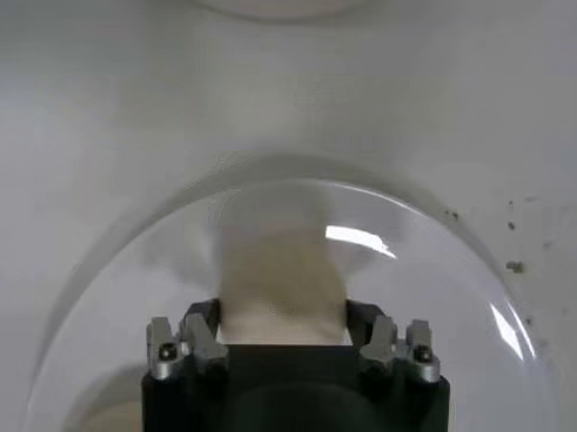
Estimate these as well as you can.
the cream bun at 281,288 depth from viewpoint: 25 centimetres
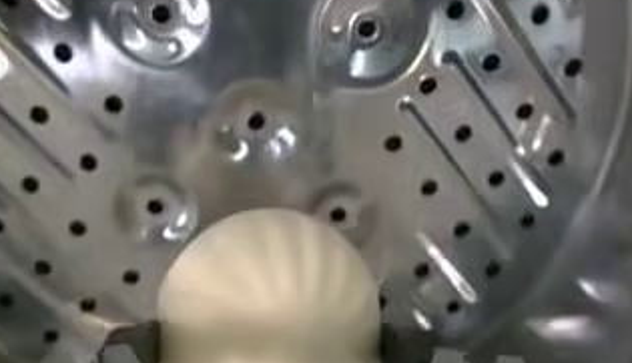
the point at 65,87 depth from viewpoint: 22 centimetres
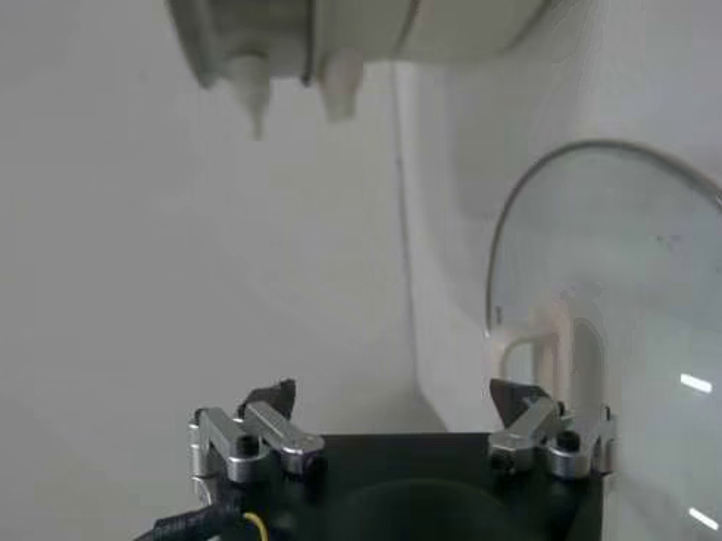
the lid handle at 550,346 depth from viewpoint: 30 centimetres
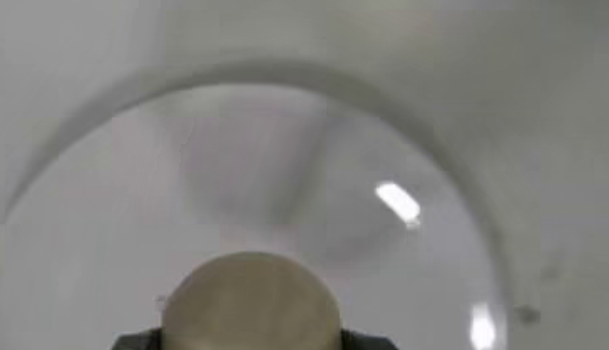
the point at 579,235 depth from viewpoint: 40 centimetres
